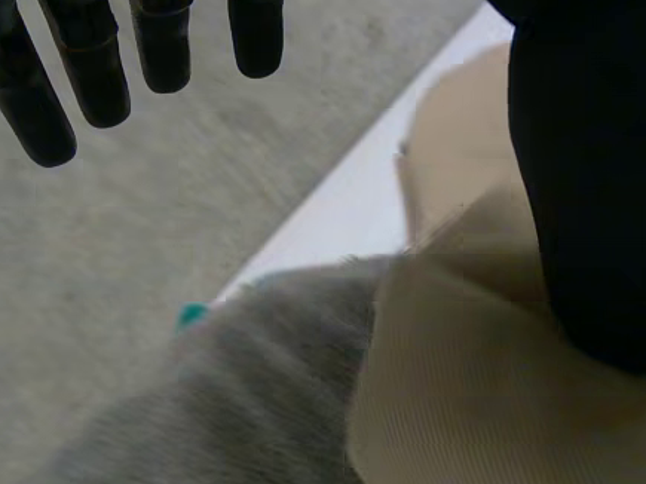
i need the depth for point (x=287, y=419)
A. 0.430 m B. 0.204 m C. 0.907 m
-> B
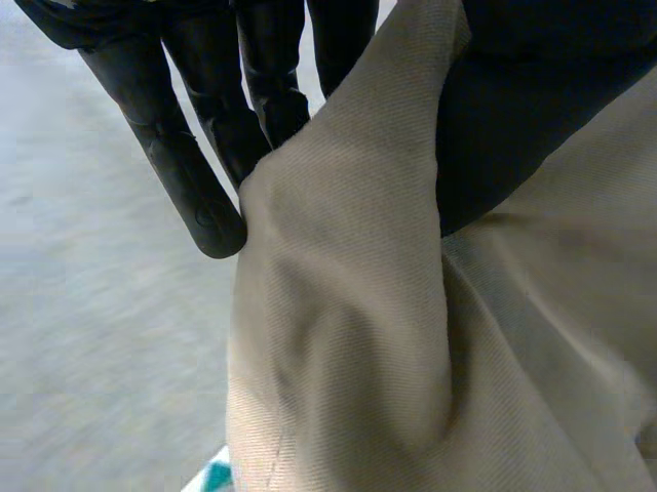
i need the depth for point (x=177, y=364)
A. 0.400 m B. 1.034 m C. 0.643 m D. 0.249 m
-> C
